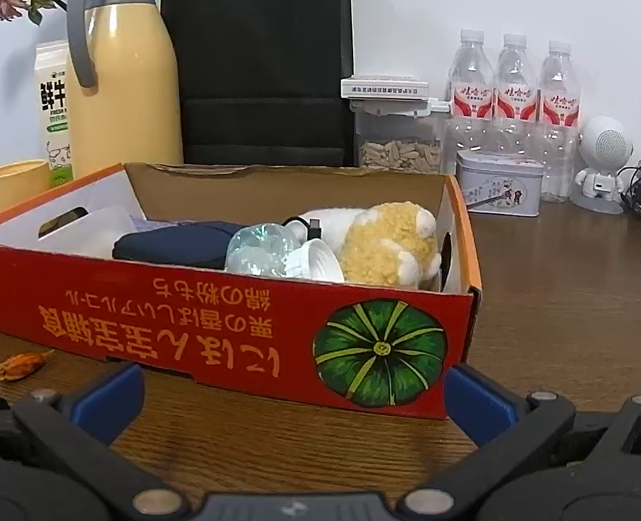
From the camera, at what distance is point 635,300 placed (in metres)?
0.316

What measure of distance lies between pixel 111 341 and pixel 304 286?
0.120m

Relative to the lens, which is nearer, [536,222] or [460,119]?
[536,222]

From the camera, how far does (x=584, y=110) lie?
0.566 metres

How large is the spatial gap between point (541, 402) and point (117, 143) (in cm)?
47.3

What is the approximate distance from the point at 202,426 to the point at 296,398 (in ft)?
0.155

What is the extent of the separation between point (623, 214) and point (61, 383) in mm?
662

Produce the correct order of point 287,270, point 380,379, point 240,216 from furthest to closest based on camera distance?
point 240,216 → point 287,270 → point 380,379

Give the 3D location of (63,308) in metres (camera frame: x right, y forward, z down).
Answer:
(-0.144, 0.230, 0.027)

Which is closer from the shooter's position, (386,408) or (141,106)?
(386,408)

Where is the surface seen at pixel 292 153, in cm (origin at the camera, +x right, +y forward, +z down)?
(-3.4, 55.7, -13.1)

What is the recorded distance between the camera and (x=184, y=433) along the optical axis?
198 mm

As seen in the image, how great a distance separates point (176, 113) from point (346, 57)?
21.4 cm

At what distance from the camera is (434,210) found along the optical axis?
1.276 feet

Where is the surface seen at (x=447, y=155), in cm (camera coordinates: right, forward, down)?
(16.2, 56.2, -13.3)

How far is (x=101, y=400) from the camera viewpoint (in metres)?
0.099

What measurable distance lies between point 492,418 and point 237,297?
12.6cm

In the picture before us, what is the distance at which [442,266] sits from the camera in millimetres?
298

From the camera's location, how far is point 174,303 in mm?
208

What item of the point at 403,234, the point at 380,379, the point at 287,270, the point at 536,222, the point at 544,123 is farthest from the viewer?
the point at 544,123

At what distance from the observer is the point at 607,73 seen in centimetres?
53.7

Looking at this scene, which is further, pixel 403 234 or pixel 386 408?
pixel 403 234

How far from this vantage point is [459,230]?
258 mm
